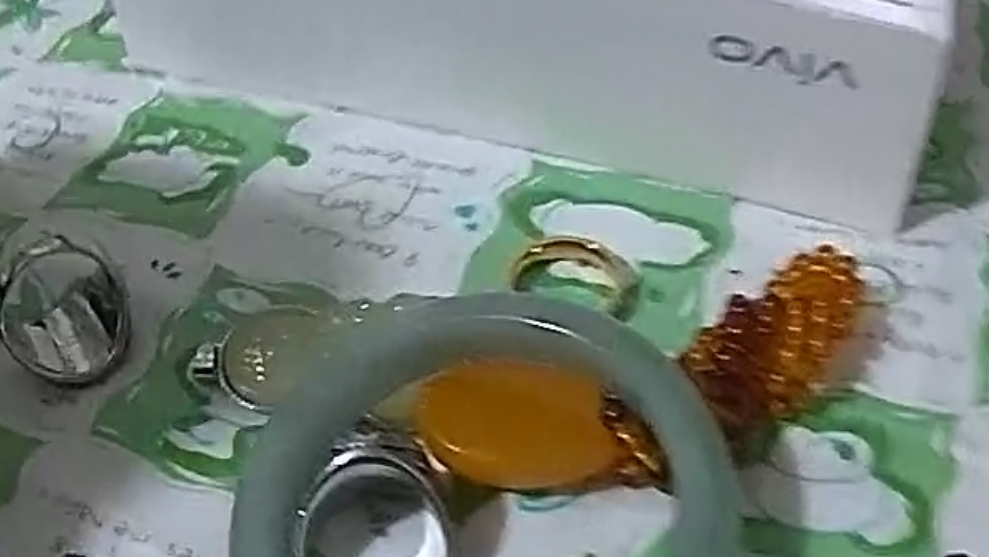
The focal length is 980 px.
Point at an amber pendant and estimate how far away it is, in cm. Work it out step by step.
Pixel: (515, 428)
Edge pixels: (409, 420), (610, 431)
Size in pixels = sqrt((610 - 409)^2 + (431 - 420)^2) = 201 px
Real size ≈ 3.0 cm
Depth = focal length * real size / size in pixels = 980 * 3.0 / 201 = 14.6 cm
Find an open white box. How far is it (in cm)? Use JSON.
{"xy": [555, 7], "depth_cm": 17.2}
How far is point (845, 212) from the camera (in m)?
0.180
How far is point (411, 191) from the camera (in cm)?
19.3
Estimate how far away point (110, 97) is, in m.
0.221
